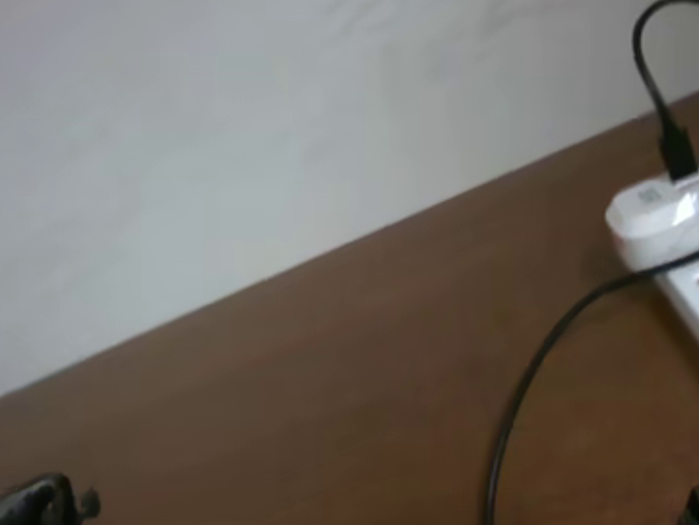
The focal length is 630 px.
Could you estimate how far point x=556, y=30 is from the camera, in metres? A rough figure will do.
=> 0.55
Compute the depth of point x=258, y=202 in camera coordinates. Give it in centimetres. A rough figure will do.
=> 64
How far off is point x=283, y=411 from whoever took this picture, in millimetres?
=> 454
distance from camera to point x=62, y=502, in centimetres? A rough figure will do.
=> 9
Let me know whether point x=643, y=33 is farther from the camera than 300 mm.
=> Yes
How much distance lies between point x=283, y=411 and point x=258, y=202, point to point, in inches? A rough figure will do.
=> 10
